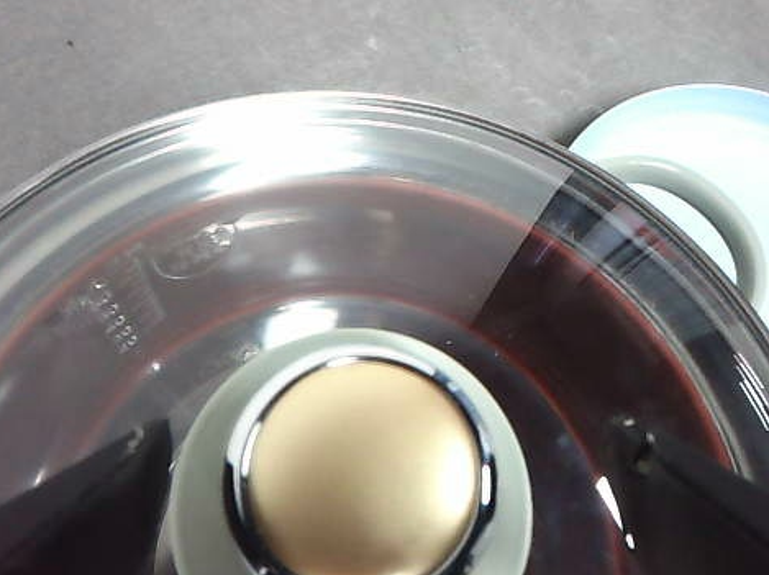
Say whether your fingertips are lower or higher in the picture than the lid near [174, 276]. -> lower
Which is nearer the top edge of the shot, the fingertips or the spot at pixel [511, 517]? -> the fingertips
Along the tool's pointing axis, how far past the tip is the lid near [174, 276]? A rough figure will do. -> 97 mm
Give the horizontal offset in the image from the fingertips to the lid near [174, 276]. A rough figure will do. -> left: 65 mm
